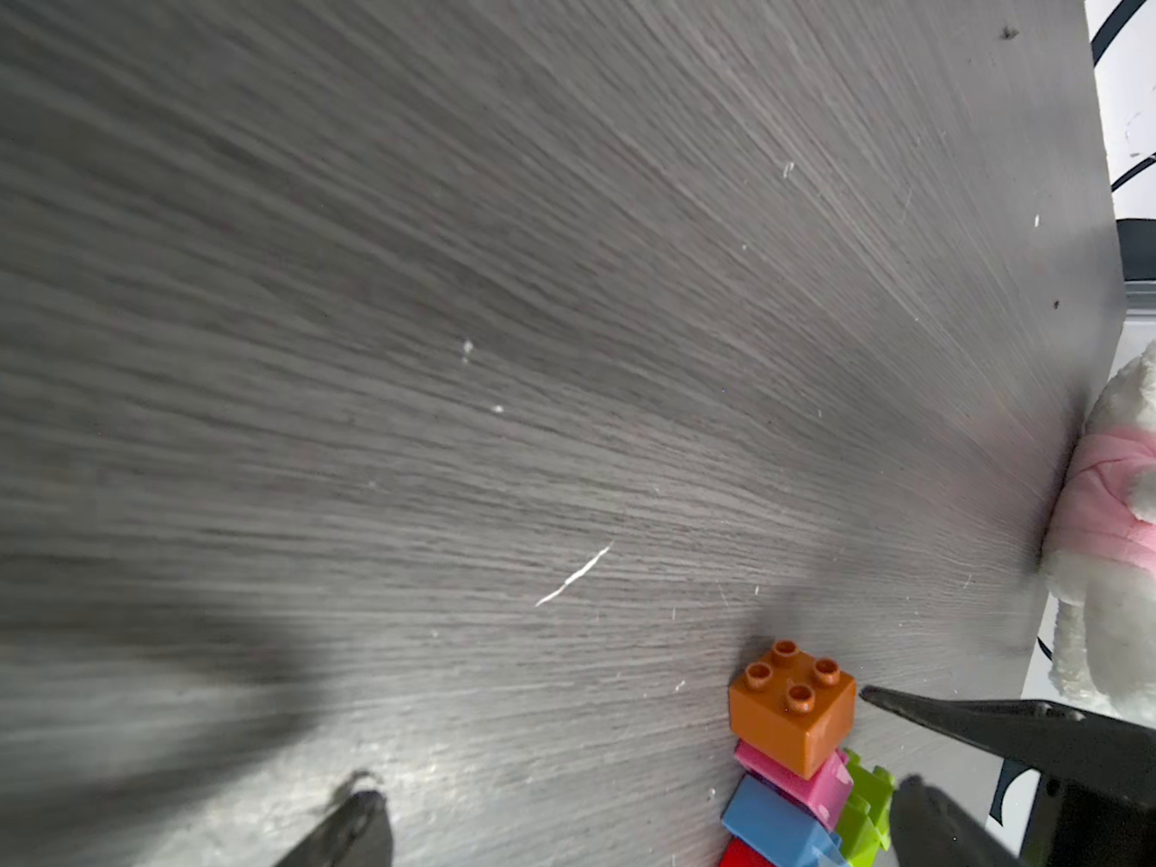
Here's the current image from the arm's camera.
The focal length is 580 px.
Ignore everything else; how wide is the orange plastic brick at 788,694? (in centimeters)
It's about 3.7 centimeters across.

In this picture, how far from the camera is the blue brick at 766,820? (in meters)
Roughly 0.206 meters from the viewpoint.

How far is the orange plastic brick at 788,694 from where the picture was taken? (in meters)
Looks like 0.186 meters.

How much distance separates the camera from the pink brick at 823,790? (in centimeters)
The pink brick at 823,790 sits about 19.8 centimeters away.

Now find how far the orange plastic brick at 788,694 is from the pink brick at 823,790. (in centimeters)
The distance is about 4.0 centimeters.

